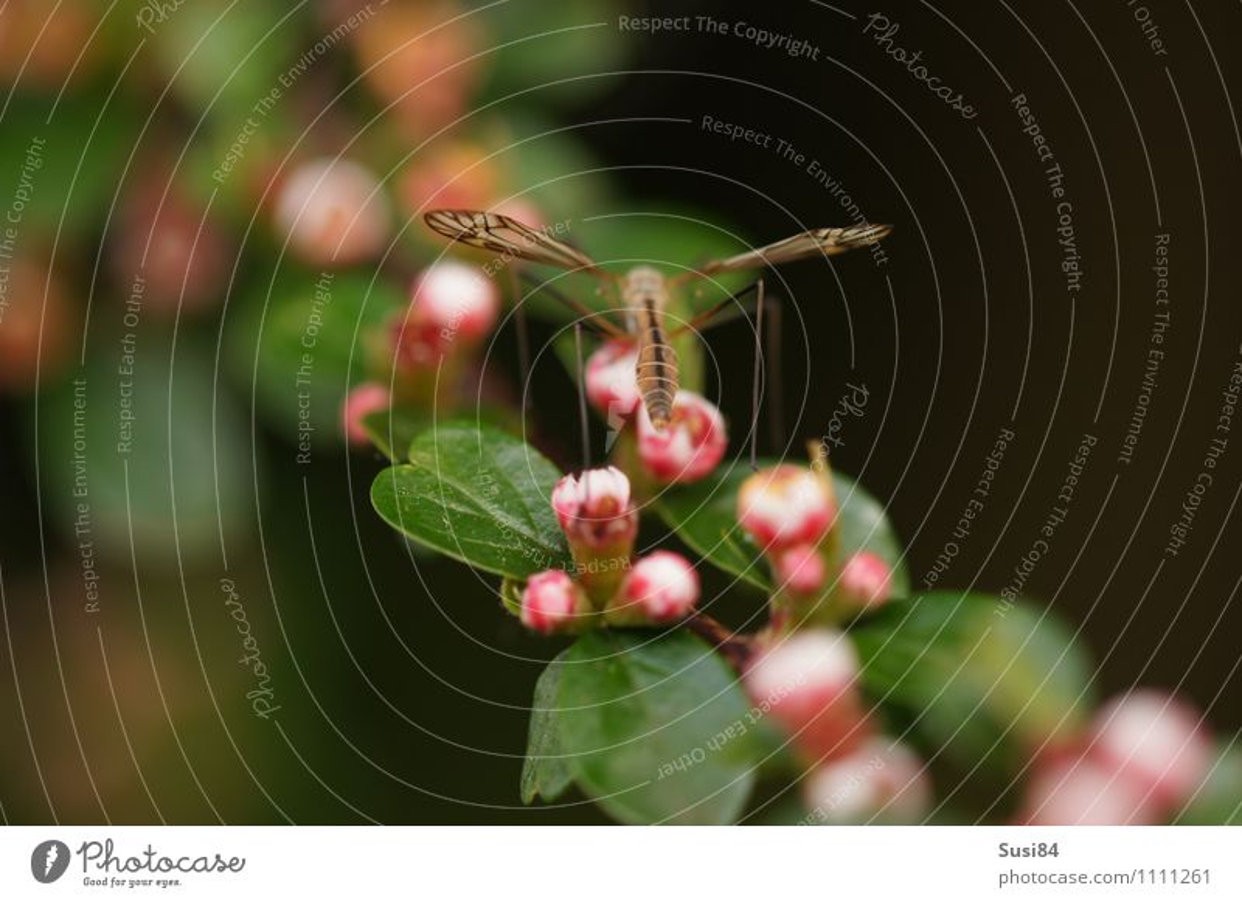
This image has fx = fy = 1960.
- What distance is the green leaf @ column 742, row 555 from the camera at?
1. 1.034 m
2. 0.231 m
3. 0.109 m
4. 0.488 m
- 3.
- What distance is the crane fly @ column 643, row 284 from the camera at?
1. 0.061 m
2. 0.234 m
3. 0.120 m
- 3.
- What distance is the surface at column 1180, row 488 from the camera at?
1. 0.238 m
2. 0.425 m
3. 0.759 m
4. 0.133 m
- 4.
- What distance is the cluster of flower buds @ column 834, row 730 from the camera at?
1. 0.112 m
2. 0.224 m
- 1.
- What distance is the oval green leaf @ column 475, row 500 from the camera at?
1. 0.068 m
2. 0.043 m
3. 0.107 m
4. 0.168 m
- 3.
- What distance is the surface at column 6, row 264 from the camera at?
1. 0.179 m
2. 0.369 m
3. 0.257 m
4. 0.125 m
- 4.
